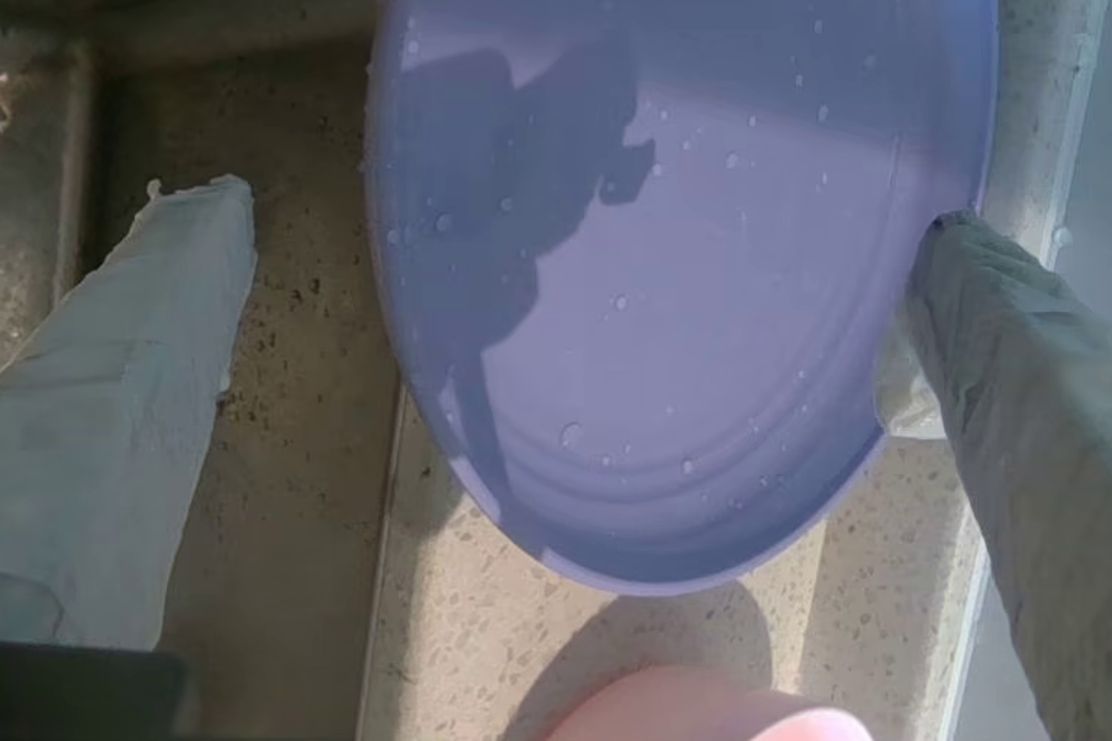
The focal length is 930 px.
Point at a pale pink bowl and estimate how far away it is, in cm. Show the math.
Pixel: (709, 730)
Endpoints: (572, 708), (859, 720)
Apparent size = √((859 − 572)² + (720 − 708)²) = 287 px
Real size ≈ 7.1 cm
Depth = focal length × real size / apparent size = 930 × 7.1 / 287 = 23.0 cm
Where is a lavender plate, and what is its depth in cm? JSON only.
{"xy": [682, 190], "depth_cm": 21.6}
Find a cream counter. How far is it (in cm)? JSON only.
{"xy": [461, 640], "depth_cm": 21.3}
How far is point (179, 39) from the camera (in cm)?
29.1
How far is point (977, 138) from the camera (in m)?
0.25
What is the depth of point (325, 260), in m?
0.23
